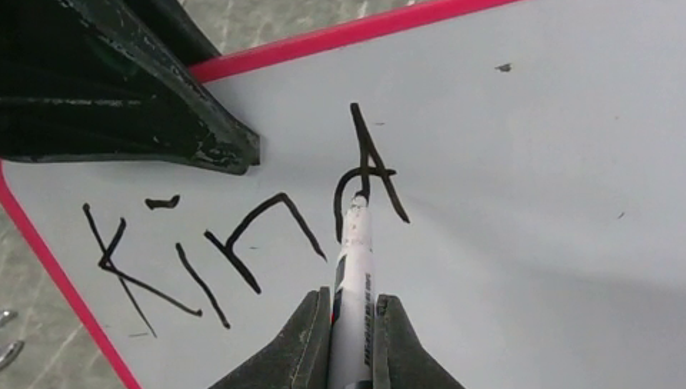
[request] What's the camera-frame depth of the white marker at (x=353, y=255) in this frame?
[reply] The white marker at (x=353, y=255) sits 160mm from the camera.
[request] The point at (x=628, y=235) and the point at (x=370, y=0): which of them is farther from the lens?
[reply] Comparing the point at (x=370, y=0) and the point at (x=628, y=235), the more distant object is the point at (x=370, y=0).
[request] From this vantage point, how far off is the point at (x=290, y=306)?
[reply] Seen from the camera, the point at (x=290, y=306) lies at a depth of 247mm.
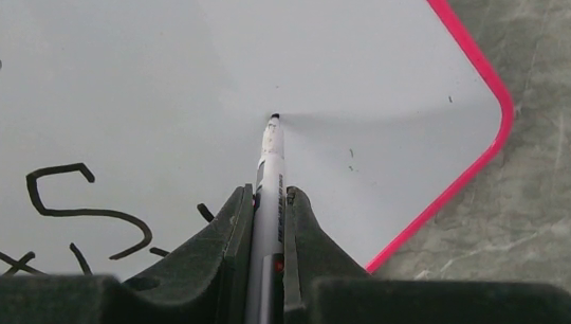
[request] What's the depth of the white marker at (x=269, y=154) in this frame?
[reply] The white marker at (x=269, y=154) sits 164mm from the camera.
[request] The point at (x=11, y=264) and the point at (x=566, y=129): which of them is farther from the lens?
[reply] Comparing the point at (x=566, y=129) and the point at (x=11, y=264), the more distant object is the point at (x=566, y=129).
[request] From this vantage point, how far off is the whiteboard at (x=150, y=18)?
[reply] Seen from the camera, the whiteboard at (x=150, y=18) lies at a depth of 156mm.
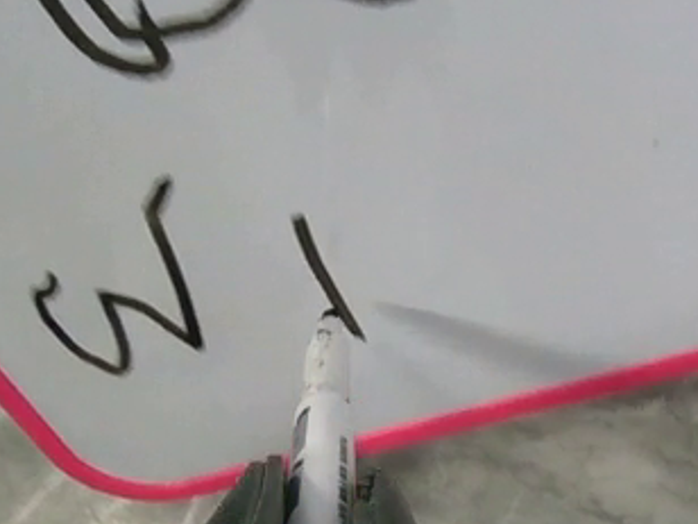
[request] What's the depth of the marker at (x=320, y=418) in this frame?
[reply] The marker at (x=320, y=418) sits 154mm from the camera.
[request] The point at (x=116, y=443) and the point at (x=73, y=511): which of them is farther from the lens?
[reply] Comparing the point at (x=73, y=511) and the point at (x=116, y=443), the more distant object is the point at (x=73, y=511).
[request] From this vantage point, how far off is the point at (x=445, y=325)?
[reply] Seen from the camera, the point at (x=445, y=325) lies at a depth of 207mm.
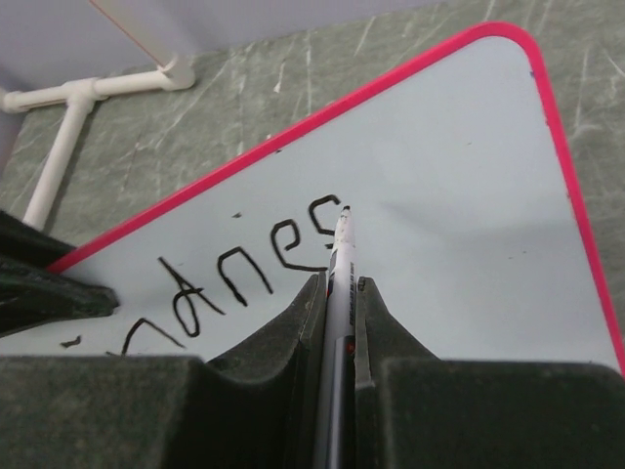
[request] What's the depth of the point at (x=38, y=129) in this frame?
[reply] The point at (x=38, y=129) sits 754mm from the camera.
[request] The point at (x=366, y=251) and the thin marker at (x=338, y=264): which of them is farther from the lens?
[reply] Comparing the thin marker at (x=338, y=264) and the point at (x=366, y=251), the more distant object is the point at (x=366, y=251).
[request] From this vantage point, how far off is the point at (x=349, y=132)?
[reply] Seen from the camera, the point at (x=349, y=132) lies at a depth of 198mm.
